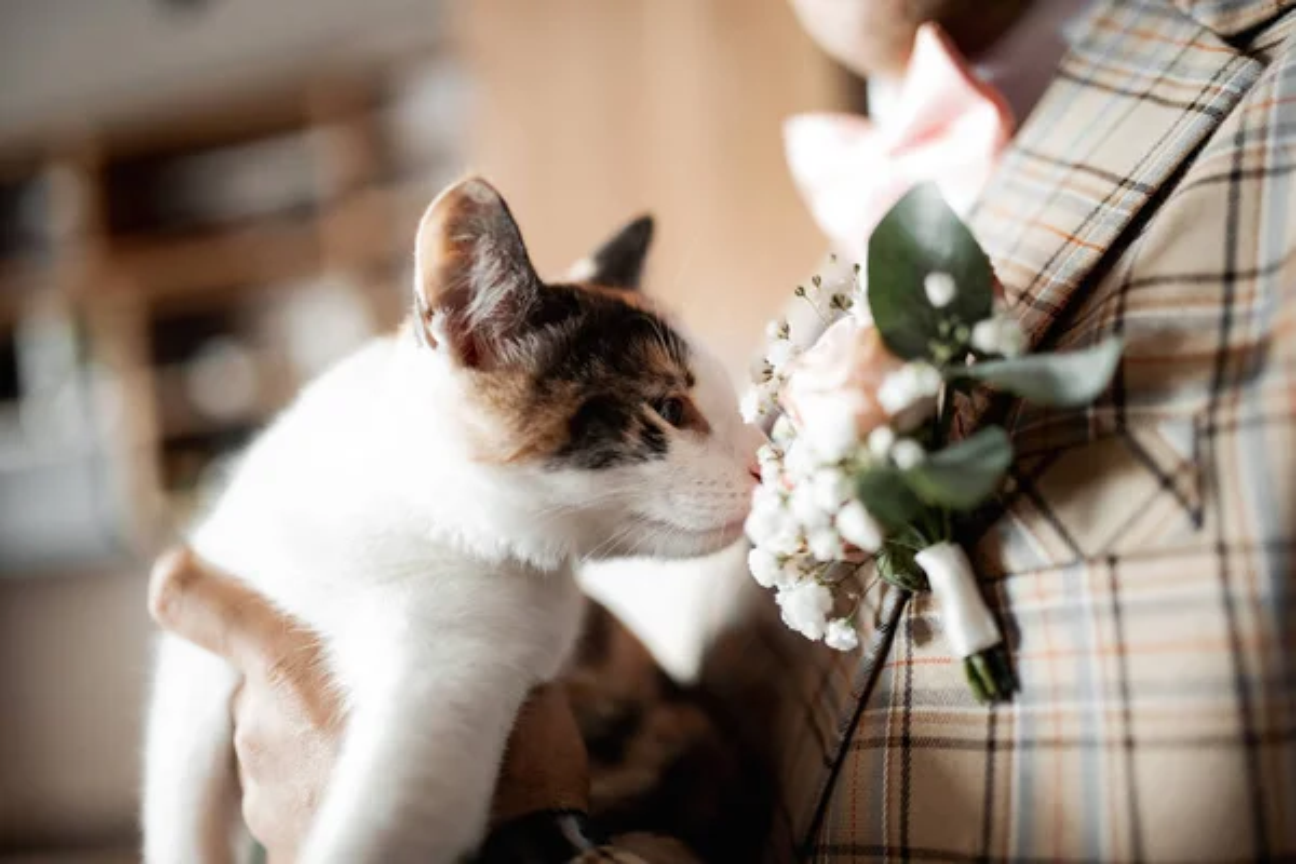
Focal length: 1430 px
> Tell me if the boutonniere seen at (895, 433) would slide into a 40mm opening without touching the sides.
no
> Planning a pinch grasp on the green leaf seen at (912, 262): how wide is it?
That'd be about 33mm.
> Measure the white ribbon wrap seen at (957, 599) for me, longest side.
Maybe 32mm.
